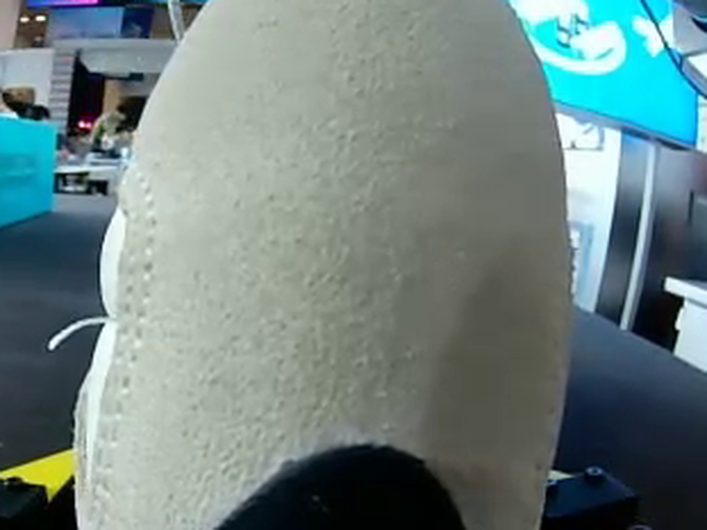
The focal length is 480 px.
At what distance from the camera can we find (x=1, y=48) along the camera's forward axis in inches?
189.04

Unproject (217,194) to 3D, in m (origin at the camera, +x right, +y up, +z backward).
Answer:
(-0.016, 0.008, -0.056)

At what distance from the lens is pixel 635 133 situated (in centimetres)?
156.4

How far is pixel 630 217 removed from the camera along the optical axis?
5.933 ft

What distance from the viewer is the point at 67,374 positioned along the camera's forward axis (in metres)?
0.185

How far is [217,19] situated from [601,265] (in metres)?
2.186

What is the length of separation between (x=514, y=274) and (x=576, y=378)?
0.829ft

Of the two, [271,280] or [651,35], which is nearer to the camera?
[271,280]

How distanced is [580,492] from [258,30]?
9.8cm

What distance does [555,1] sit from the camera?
1.426 metres

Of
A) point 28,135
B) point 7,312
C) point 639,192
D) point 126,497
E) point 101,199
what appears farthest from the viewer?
point 639,192

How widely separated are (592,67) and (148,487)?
182.2 centimetres

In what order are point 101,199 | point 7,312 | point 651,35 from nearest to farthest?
point 7,312, point 101,199, point 651,35

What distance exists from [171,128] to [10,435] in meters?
0.143

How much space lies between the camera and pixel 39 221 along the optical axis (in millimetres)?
541

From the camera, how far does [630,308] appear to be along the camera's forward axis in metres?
1.766

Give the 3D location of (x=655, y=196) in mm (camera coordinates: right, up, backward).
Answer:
(1269, 278, -1704)

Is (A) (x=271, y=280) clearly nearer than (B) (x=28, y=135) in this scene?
Yes

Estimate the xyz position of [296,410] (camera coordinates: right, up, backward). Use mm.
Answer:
(-6, -16, -52)

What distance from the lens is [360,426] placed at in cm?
5.3

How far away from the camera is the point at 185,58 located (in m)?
0.060

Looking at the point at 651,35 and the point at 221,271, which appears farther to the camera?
the point at 651,35
